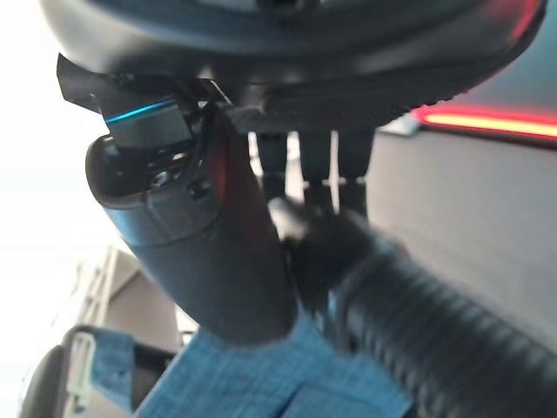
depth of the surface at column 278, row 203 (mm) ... 117
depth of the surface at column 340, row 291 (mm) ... 88
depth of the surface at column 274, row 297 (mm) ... 96
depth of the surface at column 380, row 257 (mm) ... 83
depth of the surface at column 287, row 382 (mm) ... 163
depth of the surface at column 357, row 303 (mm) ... 82
